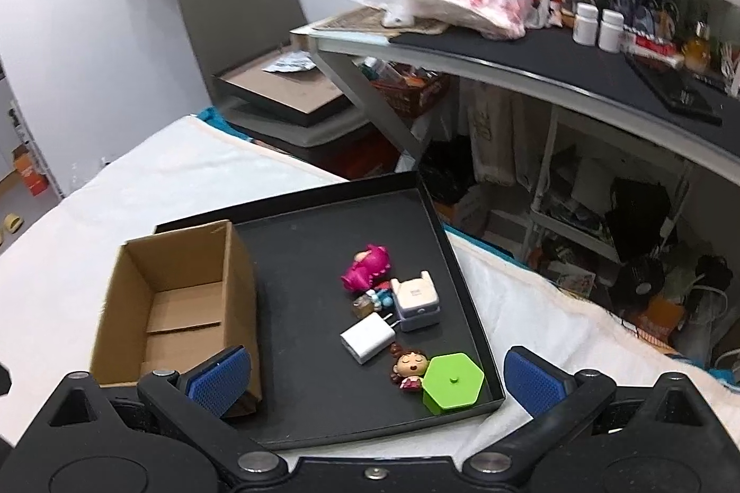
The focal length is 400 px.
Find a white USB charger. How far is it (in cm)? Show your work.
Position in the image: (367, 340)
Edge pixels: (348, 351), (387, 323)
Apparent span = √((387 − 348)² + (351 − 323)²) = 48 px
Actual span ≈ 4.9 cm
Depth = focal length × actual span ÷ apparent span = 400 × 4.9 ÷ 48 = 40.8 cm
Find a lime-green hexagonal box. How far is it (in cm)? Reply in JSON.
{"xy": [452, 380], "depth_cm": 32.4}
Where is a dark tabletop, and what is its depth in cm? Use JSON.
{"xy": [576, 62], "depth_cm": 37.1}
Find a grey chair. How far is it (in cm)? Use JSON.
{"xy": [242, 10], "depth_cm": 90.1}
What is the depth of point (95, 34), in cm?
113.6
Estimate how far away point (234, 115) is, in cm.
88.8
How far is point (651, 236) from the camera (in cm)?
62.5
